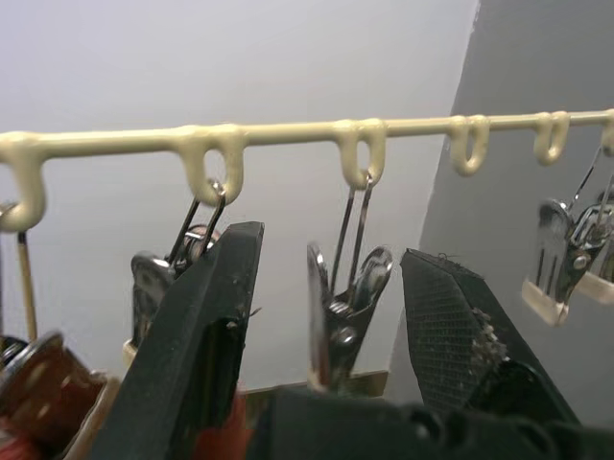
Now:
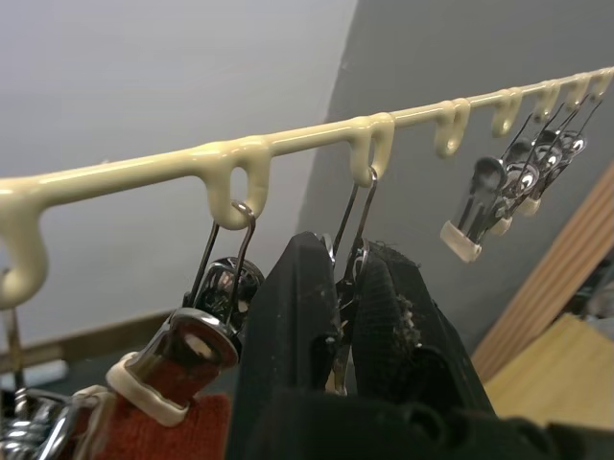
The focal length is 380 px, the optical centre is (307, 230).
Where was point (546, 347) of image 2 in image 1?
out of view
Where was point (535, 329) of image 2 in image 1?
out of view
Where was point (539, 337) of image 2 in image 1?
out of view
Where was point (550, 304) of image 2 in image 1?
out of view
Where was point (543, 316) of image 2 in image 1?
out of view
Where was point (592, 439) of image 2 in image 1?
on the gripper
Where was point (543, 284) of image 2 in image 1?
out of view
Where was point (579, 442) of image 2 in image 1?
on the gripper
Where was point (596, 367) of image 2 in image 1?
out of view
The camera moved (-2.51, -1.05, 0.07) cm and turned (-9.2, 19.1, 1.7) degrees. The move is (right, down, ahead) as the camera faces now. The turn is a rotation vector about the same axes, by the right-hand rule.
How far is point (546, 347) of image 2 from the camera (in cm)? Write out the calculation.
In image 1: out of view, so can't triangulate
Estimated depth ≈ 40.2 cm
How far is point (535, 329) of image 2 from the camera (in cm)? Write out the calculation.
In image 1: out of view, so can't triangulate
Estimated depth ≈ 49.0 cm
